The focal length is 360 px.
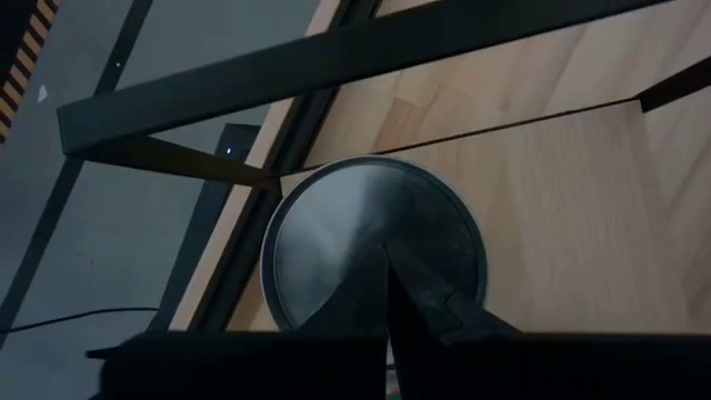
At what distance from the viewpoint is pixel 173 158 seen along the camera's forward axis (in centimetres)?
12.1

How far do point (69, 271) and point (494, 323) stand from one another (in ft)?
5.362

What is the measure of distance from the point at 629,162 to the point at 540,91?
2.86 inches

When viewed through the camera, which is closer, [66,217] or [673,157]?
[673,157]

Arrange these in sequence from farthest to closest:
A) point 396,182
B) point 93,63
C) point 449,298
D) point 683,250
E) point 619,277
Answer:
point 93,63
point 683,250
point 619,277
point 396,182
point 449,298

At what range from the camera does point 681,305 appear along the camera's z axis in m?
0.176

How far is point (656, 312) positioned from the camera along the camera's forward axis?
177 mm

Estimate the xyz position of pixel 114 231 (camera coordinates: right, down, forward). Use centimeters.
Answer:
(-85.1, 9.8, 124.9)

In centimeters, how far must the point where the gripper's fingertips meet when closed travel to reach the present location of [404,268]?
2.3

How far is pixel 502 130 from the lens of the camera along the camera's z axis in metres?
0.188

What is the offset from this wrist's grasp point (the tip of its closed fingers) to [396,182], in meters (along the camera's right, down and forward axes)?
(0.002, -0.025, 0.001)

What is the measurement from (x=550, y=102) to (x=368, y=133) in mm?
117

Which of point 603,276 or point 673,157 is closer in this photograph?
point 603,276

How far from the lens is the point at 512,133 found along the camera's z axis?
0.614 ft

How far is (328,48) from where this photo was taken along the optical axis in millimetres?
64

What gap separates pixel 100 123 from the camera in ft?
0.243

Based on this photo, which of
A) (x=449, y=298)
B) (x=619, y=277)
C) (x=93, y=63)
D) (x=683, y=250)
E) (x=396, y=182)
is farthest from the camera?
(x=93, y=63)

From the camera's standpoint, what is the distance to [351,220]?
0.356ft

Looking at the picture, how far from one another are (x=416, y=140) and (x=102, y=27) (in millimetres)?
1441

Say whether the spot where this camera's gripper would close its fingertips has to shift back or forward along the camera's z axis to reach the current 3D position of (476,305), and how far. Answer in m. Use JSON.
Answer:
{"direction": "back", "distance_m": 0.040}

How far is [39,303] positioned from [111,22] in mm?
1043

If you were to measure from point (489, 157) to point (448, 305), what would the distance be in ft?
0.453

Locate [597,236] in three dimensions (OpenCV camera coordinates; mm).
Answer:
(121, 17, 181)

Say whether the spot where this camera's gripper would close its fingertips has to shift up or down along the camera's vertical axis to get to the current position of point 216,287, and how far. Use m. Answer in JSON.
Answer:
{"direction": "down", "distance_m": 0.039}

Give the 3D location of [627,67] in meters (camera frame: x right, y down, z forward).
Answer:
(0.166, -0.084, 0.219)

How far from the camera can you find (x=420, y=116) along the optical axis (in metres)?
0.239
